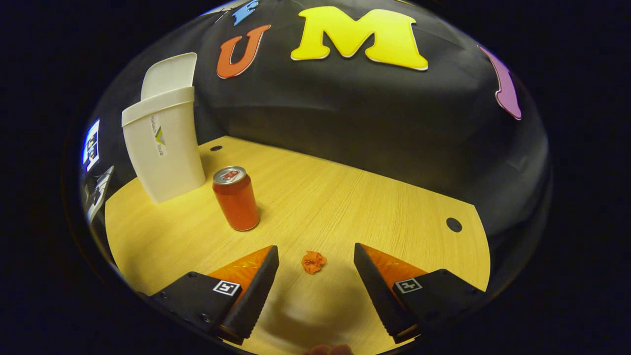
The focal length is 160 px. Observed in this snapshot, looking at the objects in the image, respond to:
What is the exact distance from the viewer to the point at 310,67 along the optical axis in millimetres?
304

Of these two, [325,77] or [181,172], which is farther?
[325,77]

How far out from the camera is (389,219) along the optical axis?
29.6 cm

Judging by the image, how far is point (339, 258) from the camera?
0.219 m

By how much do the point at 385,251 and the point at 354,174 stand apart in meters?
0.266

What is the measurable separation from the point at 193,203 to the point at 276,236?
0.223 m

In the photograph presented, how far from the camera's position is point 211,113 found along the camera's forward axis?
52.6cm

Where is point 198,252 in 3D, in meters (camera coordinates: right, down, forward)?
(-0.200, 0.136, 0.187)

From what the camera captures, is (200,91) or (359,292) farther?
(200,91)

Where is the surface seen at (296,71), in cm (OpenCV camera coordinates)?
(-5.3, -34.1, 32.5)

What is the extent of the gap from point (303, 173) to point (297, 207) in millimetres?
139

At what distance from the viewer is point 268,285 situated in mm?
97

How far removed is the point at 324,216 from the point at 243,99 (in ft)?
1.710

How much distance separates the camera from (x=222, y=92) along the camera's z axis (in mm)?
444

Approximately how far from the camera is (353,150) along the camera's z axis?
42.8 cm

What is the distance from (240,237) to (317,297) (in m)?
0.167

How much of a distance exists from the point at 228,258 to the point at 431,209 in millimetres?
458

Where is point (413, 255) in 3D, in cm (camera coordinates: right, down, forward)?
(17.5, 15.0, 21.4)

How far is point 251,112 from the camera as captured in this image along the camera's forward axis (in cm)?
47.9

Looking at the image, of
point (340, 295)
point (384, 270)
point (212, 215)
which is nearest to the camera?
point (384, 270)

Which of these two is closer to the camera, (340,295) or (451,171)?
(340,295)

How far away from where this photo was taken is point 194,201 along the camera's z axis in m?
0.286

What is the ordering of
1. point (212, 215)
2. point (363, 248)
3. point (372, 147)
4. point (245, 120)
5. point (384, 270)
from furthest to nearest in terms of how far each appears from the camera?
point (245, 120) → point (372, 147) → point (212, 215) → point (363, 248) → point (384, 270)
